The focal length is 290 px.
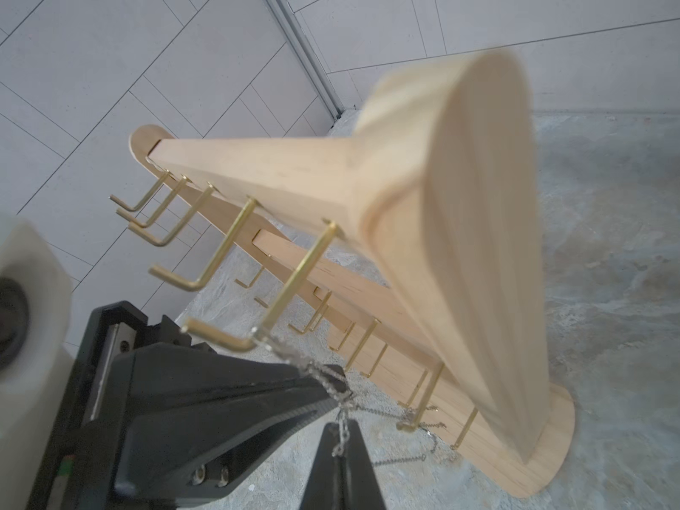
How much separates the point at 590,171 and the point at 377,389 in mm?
327

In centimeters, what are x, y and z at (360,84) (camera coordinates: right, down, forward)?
(4.4, -34.5, 64.3)

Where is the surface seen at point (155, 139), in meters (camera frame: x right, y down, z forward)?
(-0.118, -0.068, 0.187)

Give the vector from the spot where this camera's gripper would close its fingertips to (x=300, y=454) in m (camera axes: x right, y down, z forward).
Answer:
(-0.046, 0.161, 0.229)

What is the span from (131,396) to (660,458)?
0.32m

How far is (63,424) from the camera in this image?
4.34 inches

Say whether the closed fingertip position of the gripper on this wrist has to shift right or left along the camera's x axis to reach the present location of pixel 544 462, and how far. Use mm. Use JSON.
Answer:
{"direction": "right", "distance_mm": 158}

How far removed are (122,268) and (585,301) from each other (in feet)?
2.58

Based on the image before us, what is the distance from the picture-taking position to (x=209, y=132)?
630mm

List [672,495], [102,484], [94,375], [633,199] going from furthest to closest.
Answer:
[633,199], [672,495], [94,375], [102,484]

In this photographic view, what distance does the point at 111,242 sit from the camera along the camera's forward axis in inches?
23.37

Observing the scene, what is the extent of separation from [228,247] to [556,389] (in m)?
0.27

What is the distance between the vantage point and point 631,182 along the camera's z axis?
0.961 feet

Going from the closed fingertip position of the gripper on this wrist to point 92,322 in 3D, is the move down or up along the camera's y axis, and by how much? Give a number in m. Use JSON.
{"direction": "up", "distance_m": 0.023}

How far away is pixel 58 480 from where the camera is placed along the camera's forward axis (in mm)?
97

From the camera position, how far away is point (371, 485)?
0.209 ft

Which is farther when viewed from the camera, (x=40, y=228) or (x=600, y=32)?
(x=40, y=228)

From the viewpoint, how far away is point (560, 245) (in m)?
0.30

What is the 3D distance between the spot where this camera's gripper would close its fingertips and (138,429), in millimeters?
74

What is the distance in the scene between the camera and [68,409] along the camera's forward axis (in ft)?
0.37

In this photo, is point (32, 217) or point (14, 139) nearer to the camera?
point (14, 139)

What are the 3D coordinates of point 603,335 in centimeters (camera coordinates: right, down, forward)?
(22.3, 6.4, 24.0)

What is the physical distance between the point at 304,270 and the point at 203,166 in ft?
0.23

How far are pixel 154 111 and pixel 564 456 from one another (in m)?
0.76

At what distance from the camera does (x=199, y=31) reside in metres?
0.57

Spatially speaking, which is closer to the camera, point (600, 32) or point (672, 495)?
point (672, 495)

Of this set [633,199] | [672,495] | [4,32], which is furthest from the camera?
[4,32]
